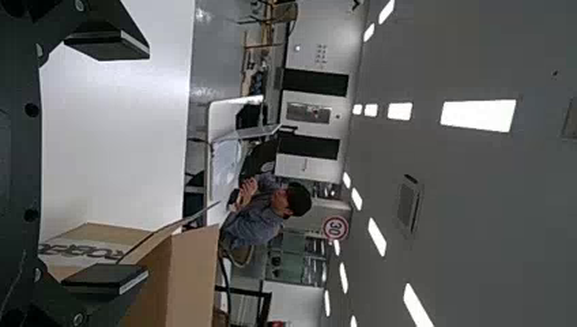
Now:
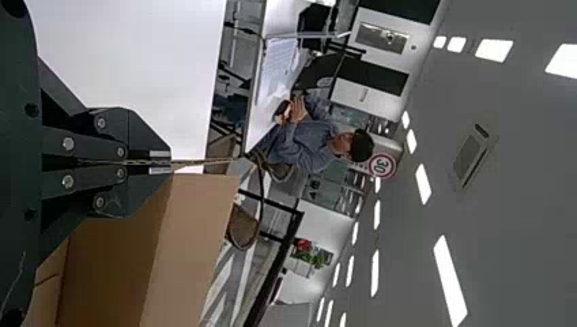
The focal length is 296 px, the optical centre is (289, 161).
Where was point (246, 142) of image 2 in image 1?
hidden
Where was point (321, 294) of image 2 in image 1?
out of view
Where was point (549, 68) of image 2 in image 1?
[443, 121]
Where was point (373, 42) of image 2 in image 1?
[302, 117]
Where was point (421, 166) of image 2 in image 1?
[371, 220]
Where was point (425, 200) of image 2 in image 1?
[383, 252]
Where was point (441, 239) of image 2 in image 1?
[407, 287]
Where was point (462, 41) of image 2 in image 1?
[374, 107]
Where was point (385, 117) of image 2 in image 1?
[329, 181]
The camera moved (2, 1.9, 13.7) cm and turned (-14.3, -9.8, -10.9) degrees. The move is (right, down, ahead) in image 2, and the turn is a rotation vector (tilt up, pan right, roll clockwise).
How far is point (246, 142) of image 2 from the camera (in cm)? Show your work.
Match in image 1: hidden, so can't triangulate
Estimated depth ≈ 122.5 cm
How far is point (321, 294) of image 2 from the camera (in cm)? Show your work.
Match in image 1: out of view, so can't triangulate
Estimated depth ≈ 868.3 cm
